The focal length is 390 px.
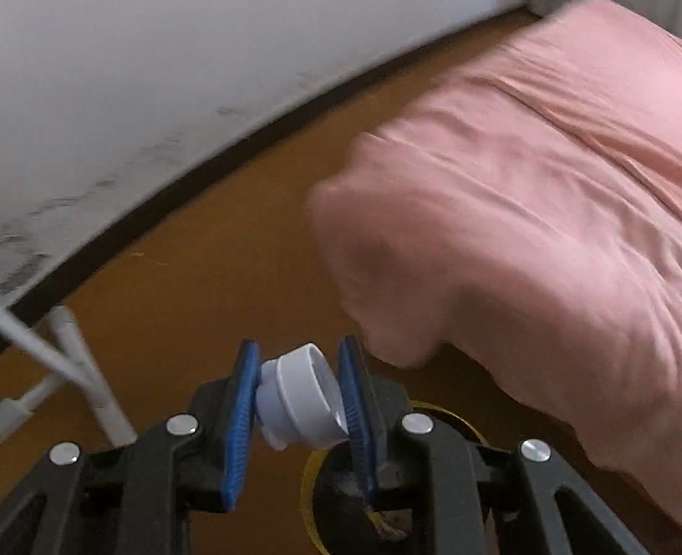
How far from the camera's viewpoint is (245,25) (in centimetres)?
81.2

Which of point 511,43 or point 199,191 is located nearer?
point 511,43

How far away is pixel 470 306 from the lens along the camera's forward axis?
15.05 inches

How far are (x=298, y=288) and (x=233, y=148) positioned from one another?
18.27 inches

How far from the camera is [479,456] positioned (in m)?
0.080

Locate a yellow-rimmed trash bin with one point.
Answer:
(317, 503)

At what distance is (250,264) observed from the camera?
91.2 cm

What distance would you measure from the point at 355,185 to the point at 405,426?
0.395 metres

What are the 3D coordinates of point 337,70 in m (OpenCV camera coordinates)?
(0.002, -0.681, 1.166)

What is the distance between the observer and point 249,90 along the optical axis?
3.151ft

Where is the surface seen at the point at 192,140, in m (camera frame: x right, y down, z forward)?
(-0.382, -0.356, 0.923)

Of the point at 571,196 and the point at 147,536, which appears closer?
the point at 147,536

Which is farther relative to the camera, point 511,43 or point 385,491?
point 511,43

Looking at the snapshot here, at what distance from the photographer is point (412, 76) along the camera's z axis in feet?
4.651

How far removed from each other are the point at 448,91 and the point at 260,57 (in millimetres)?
590

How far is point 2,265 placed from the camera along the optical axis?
0.659 meters

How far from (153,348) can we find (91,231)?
34.7 centimetres

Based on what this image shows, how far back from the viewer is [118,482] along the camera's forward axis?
0.209ft

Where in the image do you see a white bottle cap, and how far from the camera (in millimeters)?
(298,396), 98 millimeters
